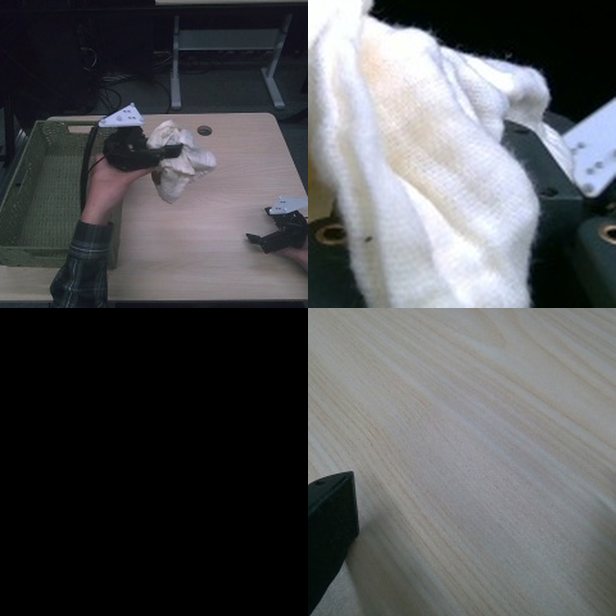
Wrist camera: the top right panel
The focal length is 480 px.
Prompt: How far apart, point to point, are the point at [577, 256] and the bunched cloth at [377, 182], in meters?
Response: about 0.035 meters

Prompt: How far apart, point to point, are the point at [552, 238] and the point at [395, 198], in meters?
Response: about 0.033 meters

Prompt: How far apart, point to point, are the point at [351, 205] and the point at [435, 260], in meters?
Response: about 0.014 meters

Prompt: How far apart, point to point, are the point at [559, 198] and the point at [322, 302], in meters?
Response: about 0.044 meters

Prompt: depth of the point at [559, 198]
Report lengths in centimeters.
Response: about 8.7 centimeters

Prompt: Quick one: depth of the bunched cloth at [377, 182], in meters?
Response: about 0.066 meters

